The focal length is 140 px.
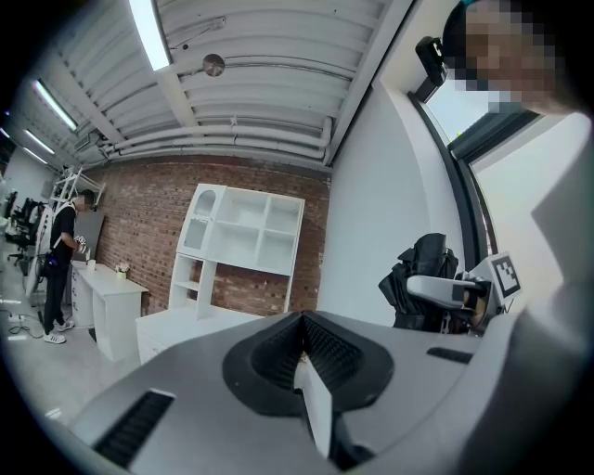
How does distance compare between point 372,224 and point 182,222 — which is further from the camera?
point 182,222

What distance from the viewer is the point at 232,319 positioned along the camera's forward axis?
1.081 m

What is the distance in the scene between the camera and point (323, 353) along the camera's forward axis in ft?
0.253

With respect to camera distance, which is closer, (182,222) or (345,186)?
(345,186)

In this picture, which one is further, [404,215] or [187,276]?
[187,276]

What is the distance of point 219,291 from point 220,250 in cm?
41.0

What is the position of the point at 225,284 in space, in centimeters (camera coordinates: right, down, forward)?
(-71.2, 44.9, 124.3)

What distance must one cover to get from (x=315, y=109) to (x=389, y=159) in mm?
1154

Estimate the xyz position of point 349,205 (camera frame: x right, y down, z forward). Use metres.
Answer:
(0.388, -0.255, 1.027)

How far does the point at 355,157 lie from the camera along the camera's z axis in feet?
3.311

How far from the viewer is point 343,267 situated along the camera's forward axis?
0.937m

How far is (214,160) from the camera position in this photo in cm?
150.6

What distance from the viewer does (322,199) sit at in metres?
1.549

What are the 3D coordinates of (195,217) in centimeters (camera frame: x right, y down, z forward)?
(-87.6, -17.8, 102.1)

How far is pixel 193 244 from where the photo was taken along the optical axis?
3.252 feet

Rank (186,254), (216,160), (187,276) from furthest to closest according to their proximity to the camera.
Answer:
(216,160)
(187,276)
(186,254)

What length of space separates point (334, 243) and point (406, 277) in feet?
3.459

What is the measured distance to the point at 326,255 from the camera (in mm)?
1335

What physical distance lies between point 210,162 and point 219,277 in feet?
4.693

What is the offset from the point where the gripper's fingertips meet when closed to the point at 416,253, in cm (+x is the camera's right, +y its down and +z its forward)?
(15.8, -3.2, 5.4)

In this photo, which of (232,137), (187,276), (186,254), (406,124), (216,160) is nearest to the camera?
(406,124)

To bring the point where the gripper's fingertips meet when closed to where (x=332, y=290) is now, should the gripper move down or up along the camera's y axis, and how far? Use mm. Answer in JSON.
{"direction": "down", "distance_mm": 354}

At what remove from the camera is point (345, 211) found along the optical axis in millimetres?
1074

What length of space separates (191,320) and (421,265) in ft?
4.408

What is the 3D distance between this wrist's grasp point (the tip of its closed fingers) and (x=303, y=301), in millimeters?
1320

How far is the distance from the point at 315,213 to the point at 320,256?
465mm

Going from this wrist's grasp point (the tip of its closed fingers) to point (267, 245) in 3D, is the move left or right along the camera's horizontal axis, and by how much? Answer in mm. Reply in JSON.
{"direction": "left", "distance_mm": 299}
